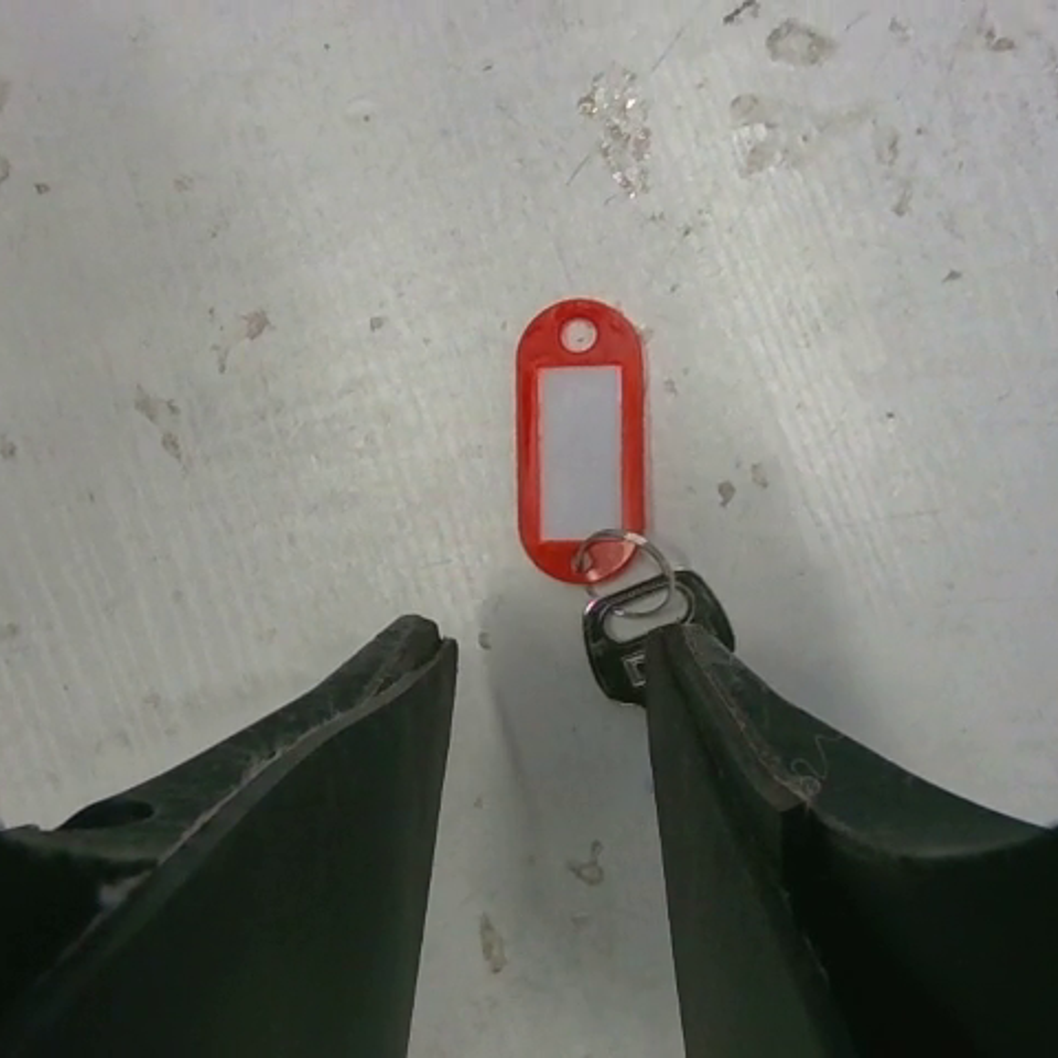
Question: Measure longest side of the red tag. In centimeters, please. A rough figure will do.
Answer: 5 cm

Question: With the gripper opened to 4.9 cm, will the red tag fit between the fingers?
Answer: yes

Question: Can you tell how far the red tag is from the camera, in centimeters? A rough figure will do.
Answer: 17 cm

